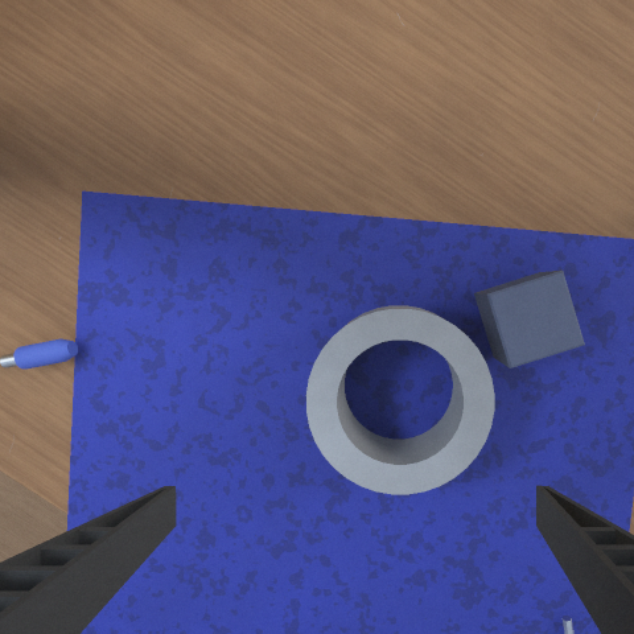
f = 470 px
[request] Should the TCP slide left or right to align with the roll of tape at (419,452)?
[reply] right
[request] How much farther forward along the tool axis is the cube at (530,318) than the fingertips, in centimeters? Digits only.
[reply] 15.3
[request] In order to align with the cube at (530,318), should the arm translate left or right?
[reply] right
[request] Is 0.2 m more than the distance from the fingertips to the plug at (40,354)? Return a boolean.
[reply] False
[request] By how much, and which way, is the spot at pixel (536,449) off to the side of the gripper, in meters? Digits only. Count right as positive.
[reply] 0.113
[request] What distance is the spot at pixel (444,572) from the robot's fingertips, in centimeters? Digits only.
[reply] 25.2
